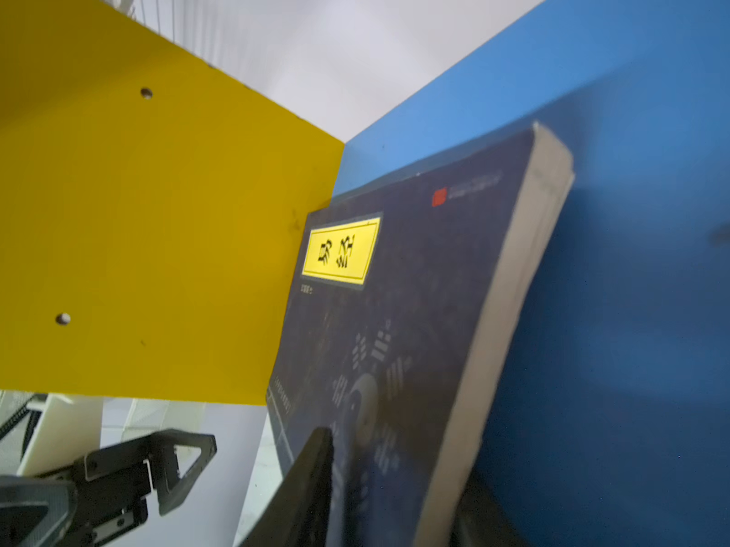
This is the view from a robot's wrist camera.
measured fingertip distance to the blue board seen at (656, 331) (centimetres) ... 7.6
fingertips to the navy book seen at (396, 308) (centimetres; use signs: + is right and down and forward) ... (0.6, -3.7, 1.2)
